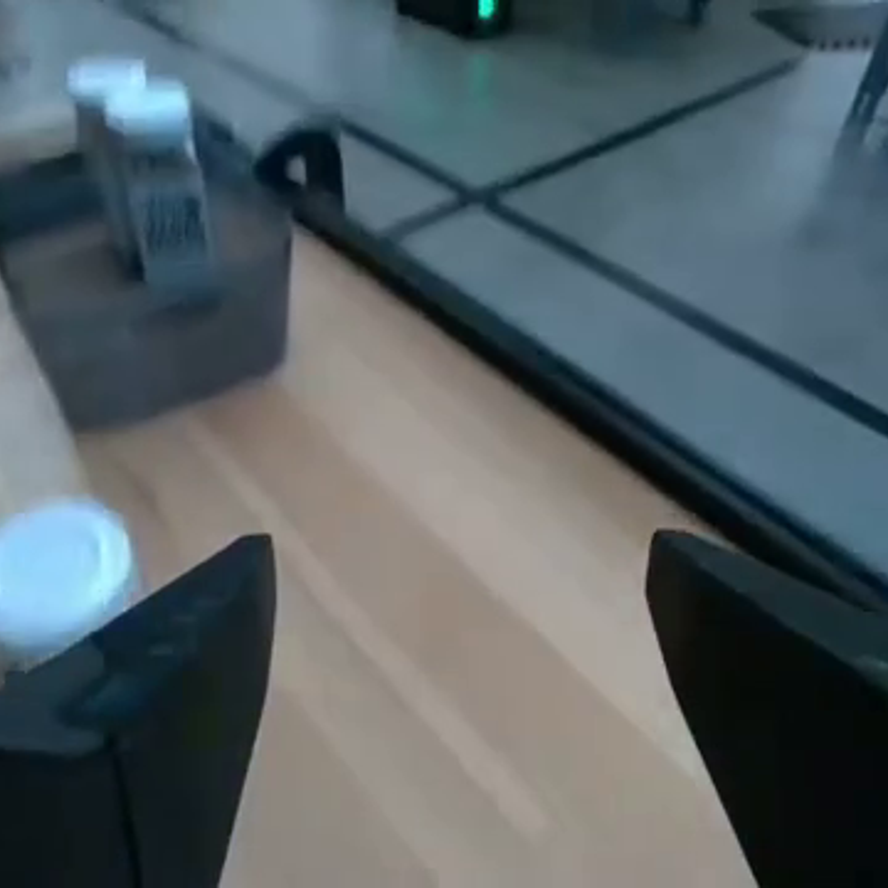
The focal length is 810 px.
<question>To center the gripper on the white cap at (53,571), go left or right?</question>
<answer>left</answer>
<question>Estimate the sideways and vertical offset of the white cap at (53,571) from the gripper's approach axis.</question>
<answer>9.8 cm to the left; 5.2 cm down.</answer>
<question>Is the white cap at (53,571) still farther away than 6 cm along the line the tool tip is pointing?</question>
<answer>Yes.</answer>
